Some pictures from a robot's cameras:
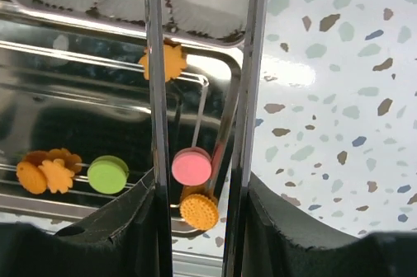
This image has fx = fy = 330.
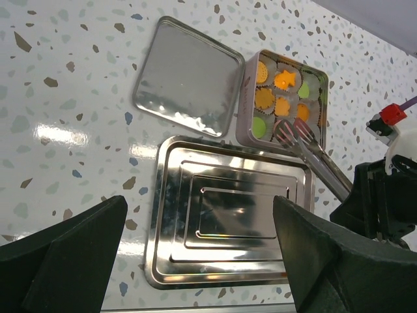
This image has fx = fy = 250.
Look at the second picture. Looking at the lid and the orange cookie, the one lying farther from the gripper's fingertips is the orange cookie.
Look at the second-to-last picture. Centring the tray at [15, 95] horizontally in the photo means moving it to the right.
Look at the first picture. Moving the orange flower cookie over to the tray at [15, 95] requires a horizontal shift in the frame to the left.
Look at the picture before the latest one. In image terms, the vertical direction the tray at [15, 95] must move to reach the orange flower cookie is down.
